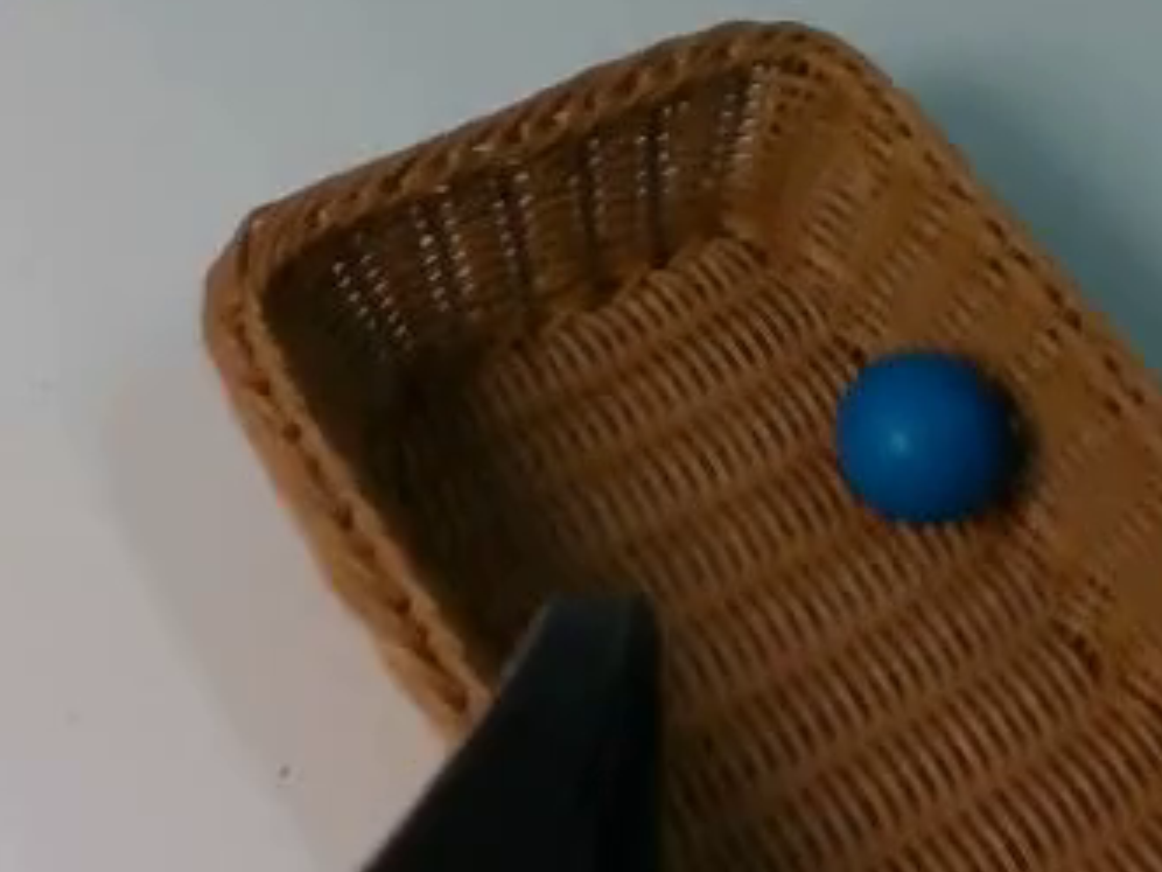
Q1. What is the Euclidean distance between the basket seen at (477, 166) and the ball seen at (925, 436) in inches?
A1. 5.2

Q2. Do you know how wide the ball seen at (925, 436) is in inches?
A2. 2.0

